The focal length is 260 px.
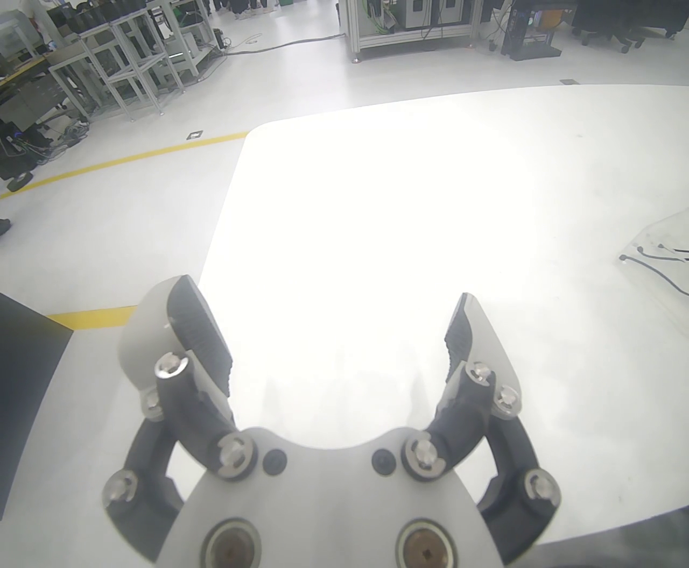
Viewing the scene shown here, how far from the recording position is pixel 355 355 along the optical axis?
0.217m

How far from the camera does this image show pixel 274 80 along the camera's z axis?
8.373 ft

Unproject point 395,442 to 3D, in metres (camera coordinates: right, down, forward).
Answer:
(0.015, 0.039, 0.061)

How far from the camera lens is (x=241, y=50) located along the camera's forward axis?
11.201ft

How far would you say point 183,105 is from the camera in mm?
2561

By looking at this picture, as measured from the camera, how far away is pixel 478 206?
0.966 feet

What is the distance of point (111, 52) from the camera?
2.385m

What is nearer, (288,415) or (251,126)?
(288,415)

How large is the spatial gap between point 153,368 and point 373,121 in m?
0.485

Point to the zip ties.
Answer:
(653,260)

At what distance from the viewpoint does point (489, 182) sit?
315 millimetres

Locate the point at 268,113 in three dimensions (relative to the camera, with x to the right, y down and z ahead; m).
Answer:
(-0.561, -1.437, 2.132)

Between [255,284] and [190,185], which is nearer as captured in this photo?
[255,284]

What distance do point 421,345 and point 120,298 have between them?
155.9cm

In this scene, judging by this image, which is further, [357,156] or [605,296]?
[357,156]

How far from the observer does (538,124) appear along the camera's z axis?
0.374 metres

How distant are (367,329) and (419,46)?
3521 millimetres

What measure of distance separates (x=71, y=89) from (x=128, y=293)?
339.3 centimetres
